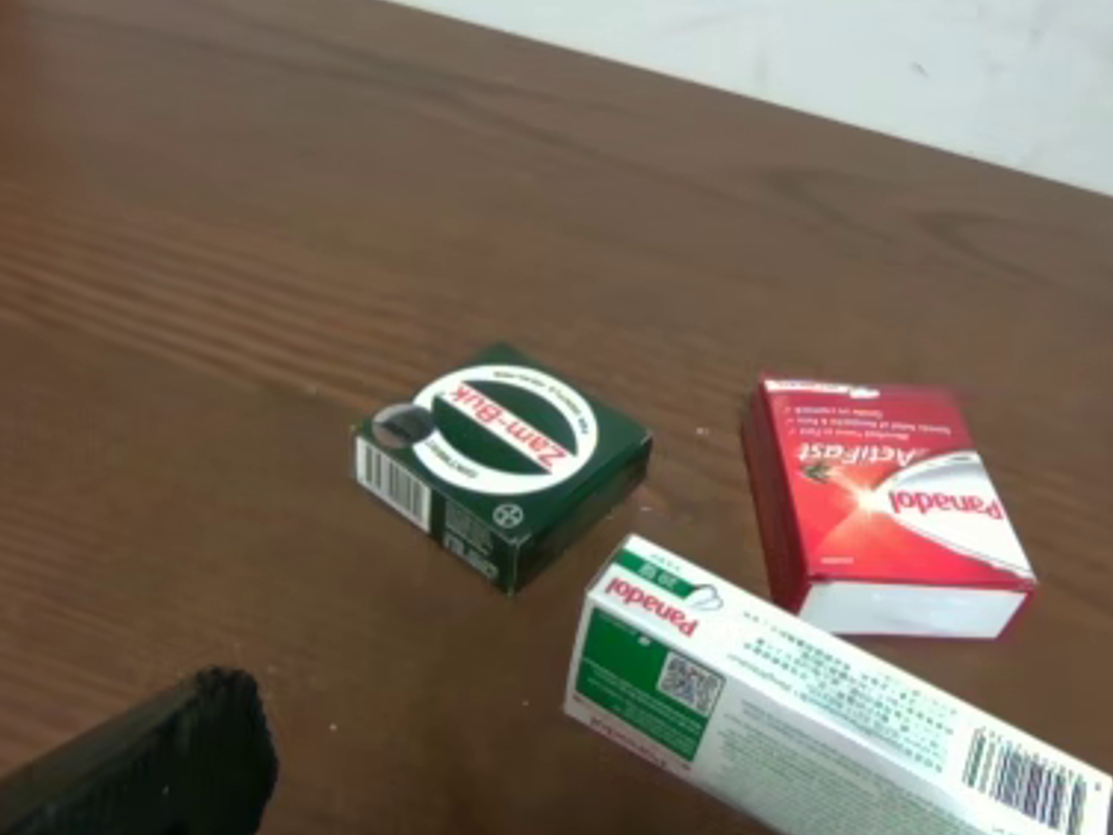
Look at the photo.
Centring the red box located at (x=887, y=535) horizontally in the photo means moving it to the left.
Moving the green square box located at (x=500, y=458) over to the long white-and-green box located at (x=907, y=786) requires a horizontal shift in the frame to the right.
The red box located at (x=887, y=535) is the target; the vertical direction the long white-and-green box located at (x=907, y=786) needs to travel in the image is up.
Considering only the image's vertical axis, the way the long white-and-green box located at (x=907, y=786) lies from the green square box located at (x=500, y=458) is down.
